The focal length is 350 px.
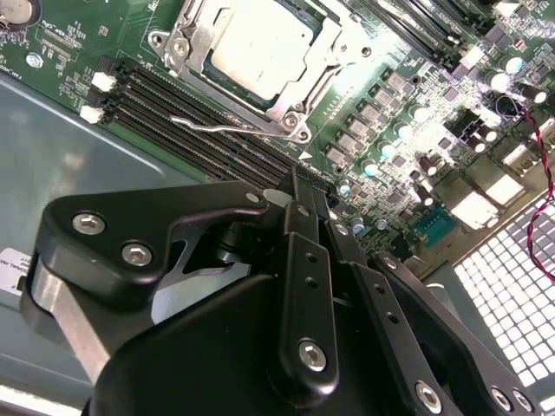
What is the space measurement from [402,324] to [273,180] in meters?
0.147

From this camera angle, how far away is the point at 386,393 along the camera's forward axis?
0.068 metres

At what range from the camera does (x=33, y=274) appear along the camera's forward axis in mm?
74

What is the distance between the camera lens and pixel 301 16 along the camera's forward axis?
16.7 centimetres

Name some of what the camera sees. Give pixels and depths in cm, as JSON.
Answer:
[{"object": "cpu cover", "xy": [193, 45], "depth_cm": 17.2}]

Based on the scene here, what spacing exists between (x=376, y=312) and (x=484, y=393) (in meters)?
0.029

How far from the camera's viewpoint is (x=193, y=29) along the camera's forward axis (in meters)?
0.170

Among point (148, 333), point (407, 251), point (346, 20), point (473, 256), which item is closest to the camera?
point (148, 333)

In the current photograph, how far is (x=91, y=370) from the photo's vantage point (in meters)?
0.066

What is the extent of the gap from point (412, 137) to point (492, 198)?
5.6cm

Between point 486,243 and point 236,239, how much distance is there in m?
0.161

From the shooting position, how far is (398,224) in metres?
0.237

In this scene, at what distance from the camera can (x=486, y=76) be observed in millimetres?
183

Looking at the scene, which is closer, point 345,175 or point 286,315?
point 286,315

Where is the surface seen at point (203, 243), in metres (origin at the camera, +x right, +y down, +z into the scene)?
(-0.023, 0.012, 0.109)

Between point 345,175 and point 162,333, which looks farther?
point 345,175

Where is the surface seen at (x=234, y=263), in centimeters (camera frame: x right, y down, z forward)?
(-1.4, 1.9, 11.4)

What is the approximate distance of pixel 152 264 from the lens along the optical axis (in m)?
0.072
